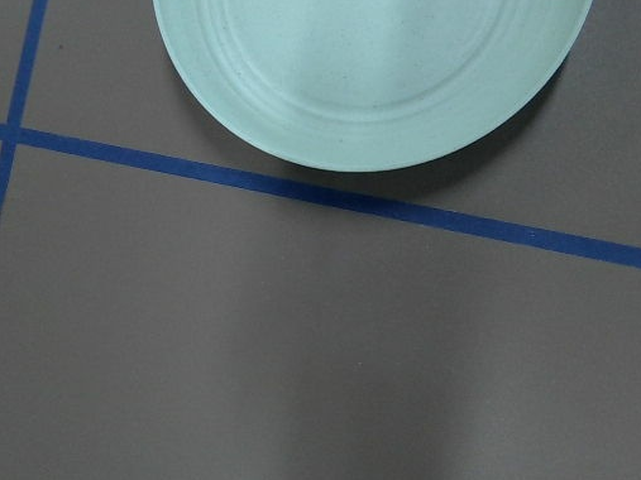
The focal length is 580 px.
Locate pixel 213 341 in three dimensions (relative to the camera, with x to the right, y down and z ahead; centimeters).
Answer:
(-6.1, 5.8, 33.1)

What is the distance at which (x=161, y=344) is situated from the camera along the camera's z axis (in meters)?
0.337

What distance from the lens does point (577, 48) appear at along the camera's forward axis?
29.9cm

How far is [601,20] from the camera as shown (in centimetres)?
29.7

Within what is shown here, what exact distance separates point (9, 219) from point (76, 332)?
0.269 ft

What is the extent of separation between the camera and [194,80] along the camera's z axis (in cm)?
30.6

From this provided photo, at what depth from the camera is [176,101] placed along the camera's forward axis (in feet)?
1.107

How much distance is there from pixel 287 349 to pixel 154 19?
20.7 cm

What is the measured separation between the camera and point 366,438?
31.6 cm

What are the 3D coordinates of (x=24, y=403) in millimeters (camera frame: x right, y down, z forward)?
(-178, 98, 353)

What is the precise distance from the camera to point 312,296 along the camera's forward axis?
1.056 feet

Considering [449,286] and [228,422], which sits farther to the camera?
[228,422]

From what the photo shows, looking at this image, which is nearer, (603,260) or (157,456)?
(603,260)

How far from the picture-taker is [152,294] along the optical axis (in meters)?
0.338

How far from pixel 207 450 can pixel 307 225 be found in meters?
0.139

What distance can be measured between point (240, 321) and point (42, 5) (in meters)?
0.229

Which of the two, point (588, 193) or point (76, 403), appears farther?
point (76, 403)

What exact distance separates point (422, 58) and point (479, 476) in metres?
0.222

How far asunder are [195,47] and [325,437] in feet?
0.736

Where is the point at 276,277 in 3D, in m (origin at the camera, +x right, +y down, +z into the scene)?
(-0.025, 0.021, 0.326)

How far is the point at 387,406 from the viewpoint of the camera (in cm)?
31.4
